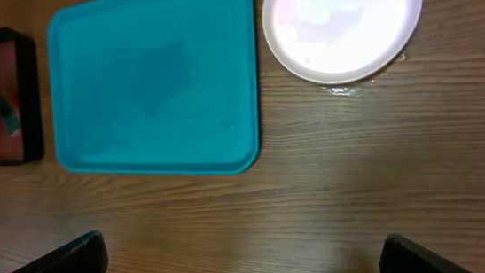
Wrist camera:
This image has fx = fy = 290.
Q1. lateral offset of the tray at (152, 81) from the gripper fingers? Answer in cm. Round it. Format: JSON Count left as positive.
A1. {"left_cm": 15}

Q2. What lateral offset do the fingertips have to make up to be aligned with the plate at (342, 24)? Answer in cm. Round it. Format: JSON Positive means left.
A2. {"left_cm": -13}

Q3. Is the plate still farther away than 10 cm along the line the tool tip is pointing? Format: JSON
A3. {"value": true}

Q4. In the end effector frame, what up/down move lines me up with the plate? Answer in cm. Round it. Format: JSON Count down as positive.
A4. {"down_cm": -6}

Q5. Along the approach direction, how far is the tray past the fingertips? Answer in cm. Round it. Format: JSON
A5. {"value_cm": 40}

